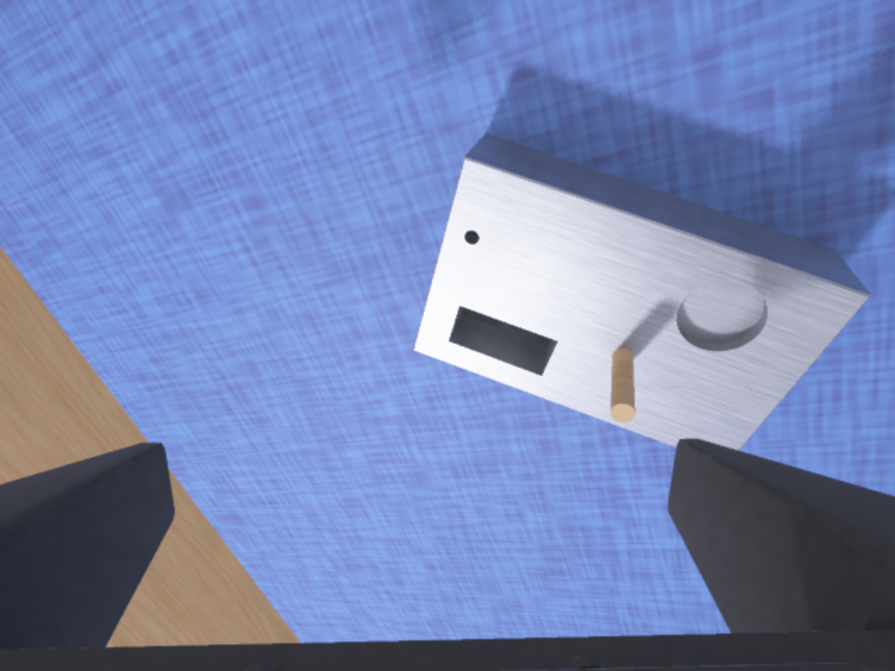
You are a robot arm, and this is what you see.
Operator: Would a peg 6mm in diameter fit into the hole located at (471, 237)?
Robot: no
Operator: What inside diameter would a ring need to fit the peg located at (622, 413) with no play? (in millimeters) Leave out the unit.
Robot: 6
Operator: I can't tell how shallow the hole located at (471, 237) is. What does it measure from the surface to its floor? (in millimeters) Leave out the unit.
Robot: 7
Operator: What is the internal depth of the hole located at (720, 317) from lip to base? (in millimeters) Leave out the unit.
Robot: 5
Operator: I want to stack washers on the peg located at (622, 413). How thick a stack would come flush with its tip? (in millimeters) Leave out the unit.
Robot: 24
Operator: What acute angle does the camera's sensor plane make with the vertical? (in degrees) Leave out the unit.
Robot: 54
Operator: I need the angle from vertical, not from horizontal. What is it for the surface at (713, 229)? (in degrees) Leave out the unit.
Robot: 0
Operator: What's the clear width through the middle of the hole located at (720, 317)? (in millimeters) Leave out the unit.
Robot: 21
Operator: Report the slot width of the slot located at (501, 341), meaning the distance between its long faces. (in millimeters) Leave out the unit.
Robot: 14
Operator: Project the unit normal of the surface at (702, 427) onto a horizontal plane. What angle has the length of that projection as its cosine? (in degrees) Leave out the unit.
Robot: 90
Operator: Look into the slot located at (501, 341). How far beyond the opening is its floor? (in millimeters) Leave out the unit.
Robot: 17
